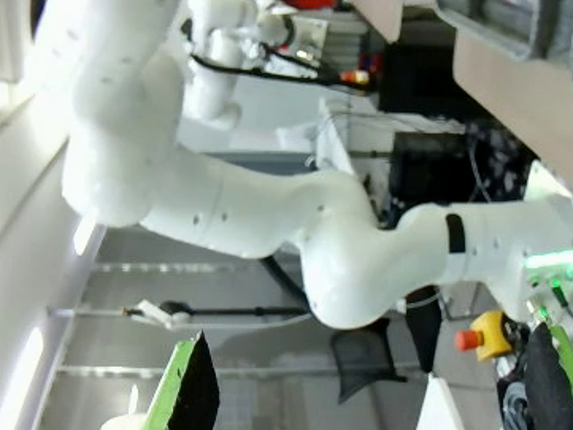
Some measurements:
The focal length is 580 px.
In this image, the depth of the point at 291,348 is roughly 367 cm.
Looking through the camera, the point at 48,195 is about 371 cm away.
Relative to the camera, the point at 51,391 sits at a depth of 328 cm.
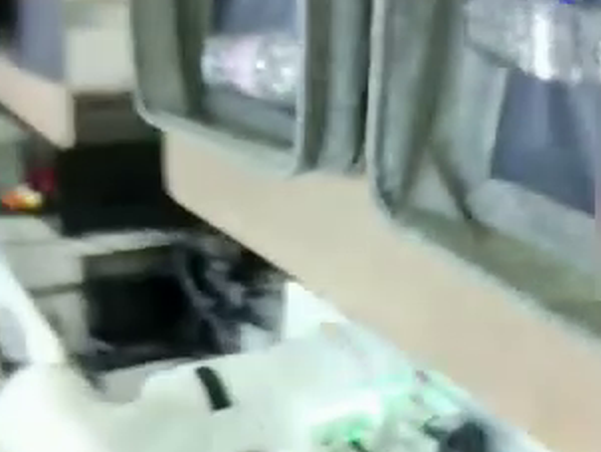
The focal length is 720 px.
In this image, the depth of the point at 213,204 is roughly 80 cm.
Looking through the camera, the point at 580,100 is about 39 cm away.
Relative to the camera, the point at 66,399 sits at a depth of 66 cm.
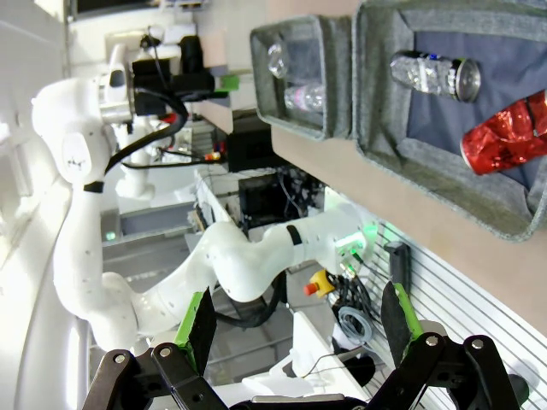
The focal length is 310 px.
In this image, the depth of the point at 383,396 is roughly 8 cm.
Looking through the camera, the point at 308,227 is about 78 cm away.
Relative to the camera, the point at 28,151 sits at a depth of 261 cm.
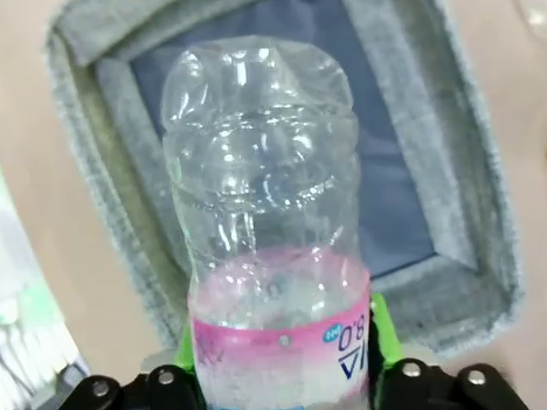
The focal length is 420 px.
In this image, the depth of the point at 168,23 is roughly 27 cm.
Looking through the camera, the point at 275,245 is about 10 cm away.
Relative to the camera, the point at 334,11 sits at a depth of 27 cm.
